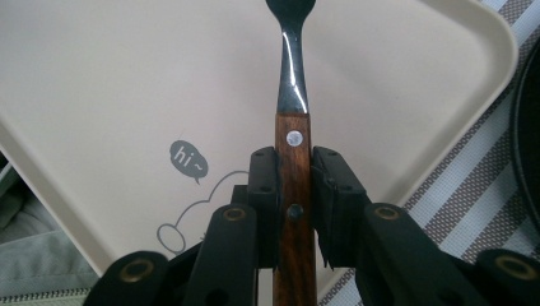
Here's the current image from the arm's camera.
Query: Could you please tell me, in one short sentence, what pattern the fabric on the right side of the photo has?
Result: The fabric has grey and white stripes.
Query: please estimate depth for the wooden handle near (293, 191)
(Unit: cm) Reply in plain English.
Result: That's 8.7 cm.
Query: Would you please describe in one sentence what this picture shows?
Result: A black gripper holds a utensil with a wooden handle and a metal neck above a cream tray, which rests partly on a striped cloth.
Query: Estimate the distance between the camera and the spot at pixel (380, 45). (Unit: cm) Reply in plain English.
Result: The spot at pixel (380, 45) sits about 17.3 cm away.
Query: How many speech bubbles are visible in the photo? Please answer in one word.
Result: One
